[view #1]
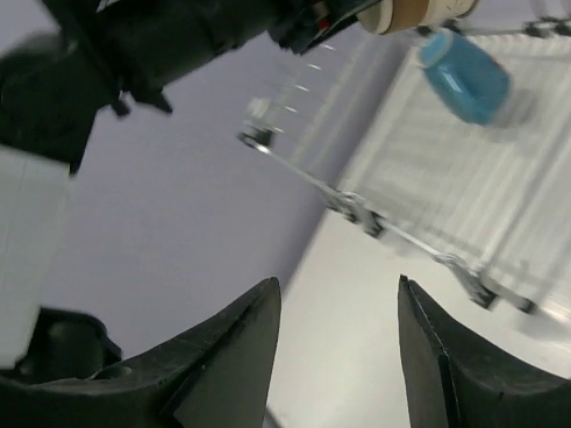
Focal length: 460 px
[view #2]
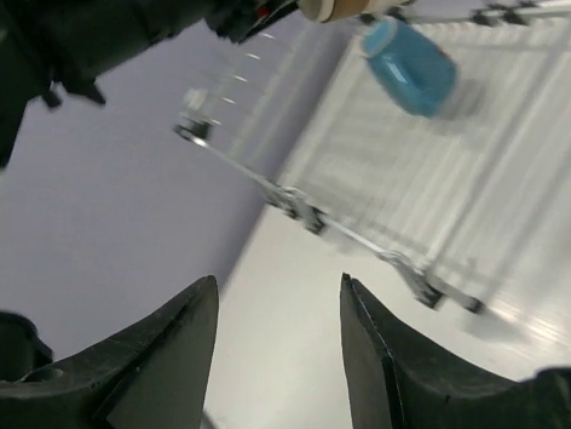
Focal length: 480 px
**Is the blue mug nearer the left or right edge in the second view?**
right

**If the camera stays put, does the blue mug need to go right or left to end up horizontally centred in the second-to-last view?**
left

